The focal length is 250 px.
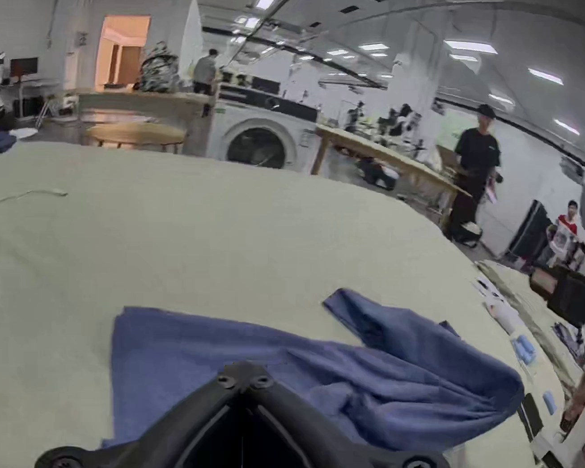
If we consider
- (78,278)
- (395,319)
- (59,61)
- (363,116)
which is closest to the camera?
(78,278)

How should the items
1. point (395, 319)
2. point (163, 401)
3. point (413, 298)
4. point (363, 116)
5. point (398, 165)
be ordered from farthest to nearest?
point (363, 116) > point (398, 165) > point (413, 298) > point (395, 319) > point (163, 401)

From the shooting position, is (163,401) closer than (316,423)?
No

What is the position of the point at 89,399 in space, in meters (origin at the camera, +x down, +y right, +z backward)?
(0.152, -0.177, -0.145)

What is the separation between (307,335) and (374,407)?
129mm

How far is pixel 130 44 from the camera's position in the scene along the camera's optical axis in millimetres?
4036

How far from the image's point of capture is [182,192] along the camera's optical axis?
54.5cm

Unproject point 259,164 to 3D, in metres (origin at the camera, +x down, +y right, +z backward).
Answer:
(-0.419, -0.190, -1.489)

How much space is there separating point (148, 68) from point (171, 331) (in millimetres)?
1585

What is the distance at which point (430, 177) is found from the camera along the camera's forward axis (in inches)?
74.12

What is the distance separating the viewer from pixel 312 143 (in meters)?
1.491

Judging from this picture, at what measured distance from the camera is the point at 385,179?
4.292m

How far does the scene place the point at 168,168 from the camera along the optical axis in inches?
25.68

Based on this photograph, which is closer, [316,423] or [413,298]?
[316,423]

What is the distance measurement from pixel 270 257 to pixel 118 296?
26.0 cm

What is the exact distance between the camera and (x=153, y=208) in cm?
44.5

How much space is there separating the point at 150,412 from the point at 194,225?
1.109 ft

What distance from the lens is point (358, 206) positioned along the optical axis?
89.5 centimetres

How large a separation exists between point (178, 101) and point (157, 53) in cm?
38.9

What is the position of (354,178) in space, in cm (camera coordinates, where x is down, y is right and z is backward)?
(-101.7, 117.5, -463.0)

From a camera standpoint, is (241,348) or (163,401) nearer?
(163,401)

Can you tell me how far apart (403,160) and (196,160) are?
5.040 ft

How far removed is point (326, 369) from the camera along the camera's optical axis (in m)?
0.269
